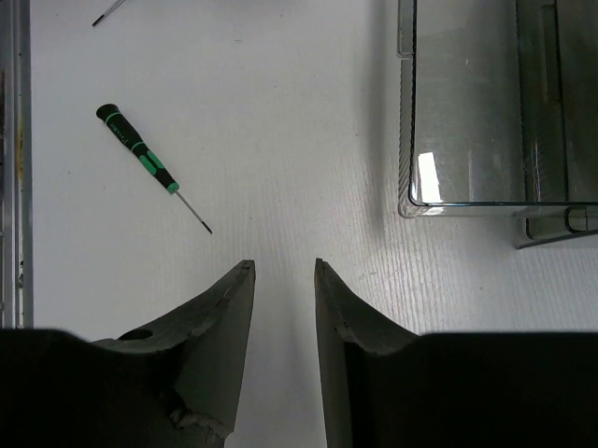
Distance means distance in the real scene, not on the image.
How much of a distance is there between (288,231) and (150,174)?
0.420 feet

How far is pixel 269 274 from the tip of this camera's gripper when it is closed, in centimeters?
14.7

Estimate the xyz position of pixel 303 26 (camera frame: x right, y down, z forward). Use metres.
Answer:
(0.003, -0.180, 0.322)

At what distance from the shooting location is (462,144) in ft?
0.96

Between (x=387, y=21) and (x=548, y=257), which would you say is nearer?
(x=548, y=257)

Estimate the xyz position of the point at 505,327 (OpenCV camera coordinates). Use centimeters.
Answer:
(15.2, 7.2, 26.9)

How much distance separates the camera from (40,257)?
0.32 m

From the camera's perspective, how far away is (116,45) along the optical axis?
34.0 cm

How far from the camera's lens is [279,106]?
31.4cm

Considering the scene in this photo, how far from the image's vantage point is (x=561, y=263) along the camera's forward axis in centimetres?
27.1

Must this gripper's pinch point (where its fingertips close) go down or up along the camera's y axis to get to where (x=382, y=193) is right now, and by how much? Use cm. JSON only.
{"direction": "up", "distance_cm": 4.5}

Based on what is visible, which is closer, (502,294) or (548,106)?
(548,106)

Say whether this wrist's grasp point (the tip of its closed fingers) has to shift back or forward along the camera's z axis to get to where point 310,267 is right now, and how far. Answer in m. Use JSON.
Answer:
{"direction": "forward", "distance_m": 0.142}

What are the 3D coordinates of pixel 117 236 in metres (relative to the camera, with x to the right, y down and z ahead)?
(-0.156, 0.006, 0.312)

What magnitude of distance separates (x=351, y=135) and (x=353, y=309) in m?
0.23

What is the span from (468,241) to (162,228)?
0.815 feet

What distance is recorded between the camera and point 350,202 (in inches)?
11.61

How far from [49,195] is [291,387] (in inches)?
10.60

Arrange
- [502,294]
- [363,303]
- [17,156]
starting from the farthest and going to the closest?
[17,156] → [502,294] → [363,303]

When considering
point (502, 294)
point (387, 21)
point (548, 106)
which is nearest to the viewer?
point (548, 106)

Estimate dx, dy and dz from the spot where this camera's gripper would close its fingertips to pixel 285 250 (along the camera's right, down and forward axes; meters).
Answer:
(-0.005, 0.000, 0.146)

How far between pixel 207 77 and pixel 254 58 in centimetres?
4.5

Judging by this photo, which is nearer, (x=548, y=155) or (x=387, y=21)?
(x=548, y=155)

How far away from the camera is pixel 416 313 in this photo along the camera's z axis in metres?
0.28

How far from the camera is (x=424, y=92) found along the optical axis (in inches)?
11.85

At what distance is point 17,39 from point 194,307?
414 millimetres

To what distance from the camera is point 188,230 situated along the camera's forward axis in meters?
0.31
